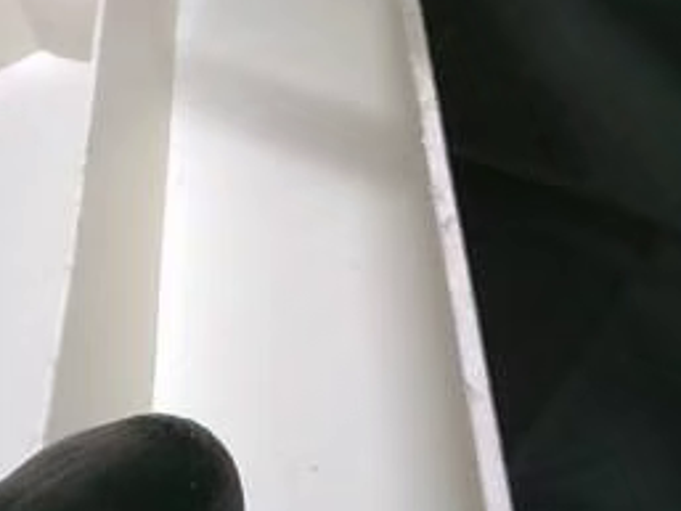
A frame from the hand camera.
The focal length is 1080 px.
Prompt: When you look at this photo, can you tell me which of the two, the point at [292, 112] or the point at [576, 48], is positioned farther away from the camera that took it?
Response: the point at [576, 48]

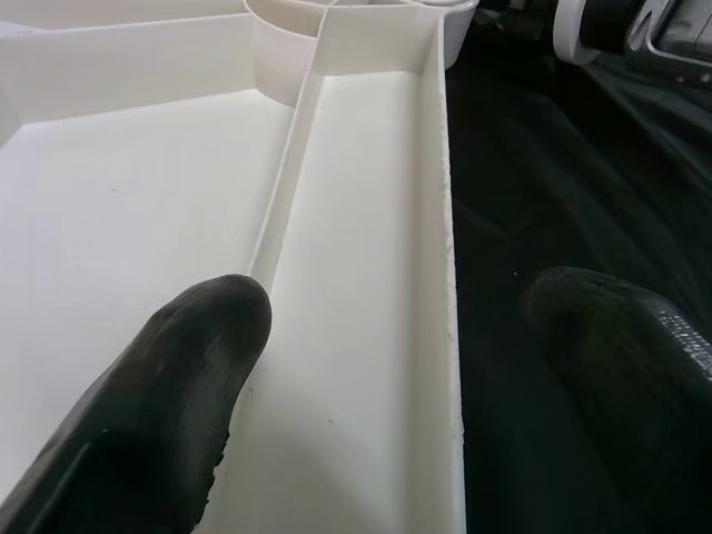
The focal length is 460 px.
Prompt: When you look at this photo, can you tell me which of the two, the point at [362, 89] or the point at [110, 99], is positioned farther away from the camera that took it?
Response: the point at [362, 89]

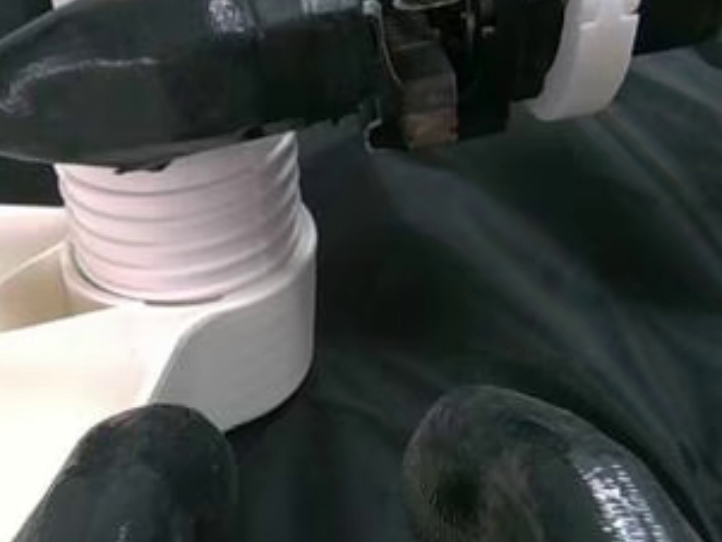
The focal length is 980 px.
Prompt: When you look at this photo, can you tell me which of the two, the point at [401, 80] or the point at [620, 348], is positioned farther away from the camera that took it?
Response: the point at [620, 348]

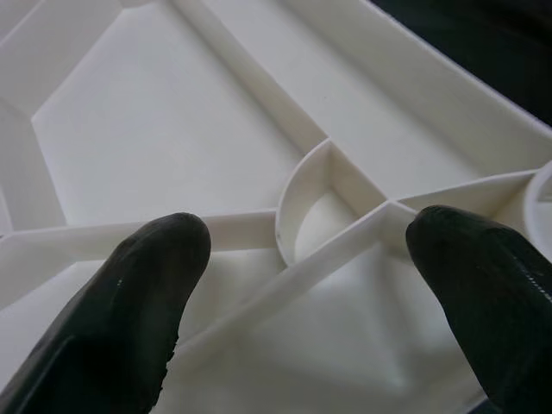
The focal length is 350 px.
Prompt: When you look at this photo, can you tell me which of the two, the point at [69, 28] or the point at [239, 245], is positioned farther away from the camera that took it?
Response: the point at [69, 28]

